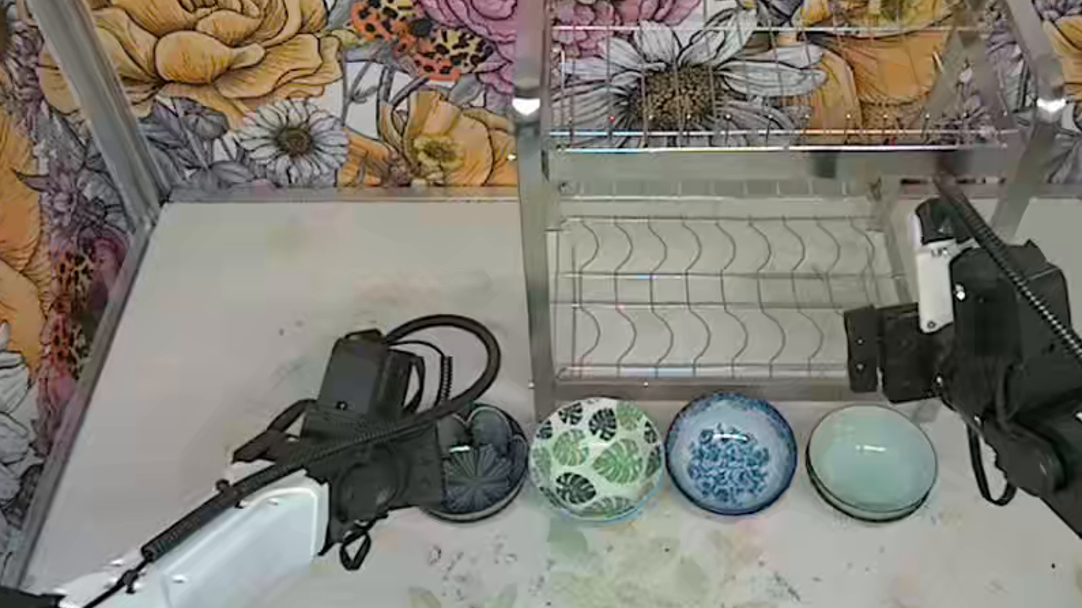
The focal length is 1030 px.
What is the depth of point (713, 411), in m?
0.971
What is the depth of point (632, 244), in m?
1.127
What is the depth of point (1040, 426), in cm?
58.8
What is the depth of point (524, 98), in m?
0.744
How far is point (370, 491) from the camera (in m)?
0.690
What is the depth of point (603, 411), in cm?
95.8
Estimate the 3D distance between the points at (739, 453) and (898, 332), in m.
0.278
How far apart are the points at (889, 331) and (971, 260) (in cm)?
10.7
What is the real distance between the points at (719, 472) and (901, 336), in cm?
28.6
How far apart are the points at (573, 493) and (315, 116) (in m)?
0.538
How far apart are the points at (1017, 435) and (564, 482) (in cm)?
45.9
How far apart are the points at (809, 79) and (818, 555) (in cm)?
52.0
